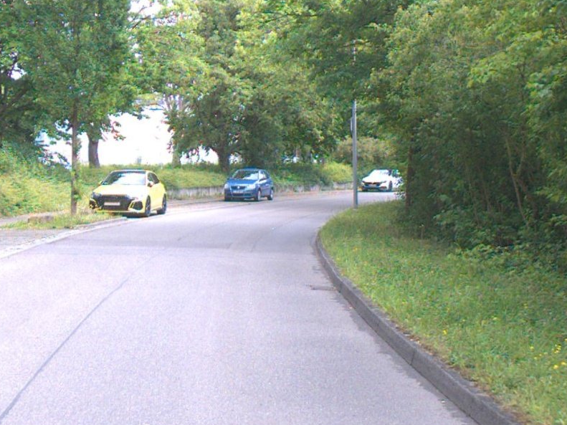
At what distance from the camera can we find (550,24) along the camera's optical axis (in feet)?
38.9

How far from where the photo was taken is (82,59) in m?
30.8

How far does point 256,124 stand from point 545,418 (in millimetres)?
65625

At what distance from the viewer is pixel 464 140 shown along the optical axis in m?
19.6

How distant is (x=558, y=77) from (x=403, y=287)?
2874mm

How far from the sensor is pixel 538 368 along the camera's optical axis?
7824 mm

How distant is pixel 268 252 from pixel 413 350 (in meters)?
12.9

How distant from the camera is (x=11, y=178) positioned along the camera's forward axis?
123ft

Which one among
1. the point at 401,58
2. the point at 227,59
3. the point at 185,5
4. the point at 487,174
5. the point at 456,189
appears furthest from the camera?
the point at 227,59

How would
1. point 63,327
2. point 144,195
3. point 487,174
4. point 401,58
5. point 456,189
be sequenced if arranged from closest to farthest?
point 63,327, point 401,58, point 456,189, point 487,174, point 144,195

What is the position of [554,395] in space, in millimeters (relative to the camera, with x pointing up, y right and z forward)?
(-1025, 1588, 7031)

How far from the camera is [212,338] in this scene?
10.9 metres

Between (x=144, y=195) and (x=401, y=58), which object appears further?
(x=144, y=195)

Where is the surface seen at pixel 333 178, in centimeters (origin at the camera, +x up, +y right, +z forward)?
(209, 321, 7513)

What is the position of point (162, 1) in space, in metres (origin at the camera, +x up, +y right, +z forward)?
(9.25, -5.55, 52.62)

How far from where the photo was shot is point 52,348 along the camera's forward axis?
1019 centimetres

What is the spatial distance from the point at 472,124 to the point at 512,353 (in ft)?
36.3

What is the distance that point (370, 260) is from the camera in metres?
17.5

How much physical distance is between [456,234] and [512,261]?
216 inches

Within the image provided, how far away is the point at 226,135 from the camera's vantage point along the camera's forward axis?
203 feet

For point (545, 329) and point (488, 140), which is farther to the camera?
point (488, 140)

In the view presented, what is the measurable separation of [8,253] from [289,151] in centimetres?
5524

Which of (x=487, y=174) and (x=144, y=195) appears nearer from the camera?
(x=487, y=174)
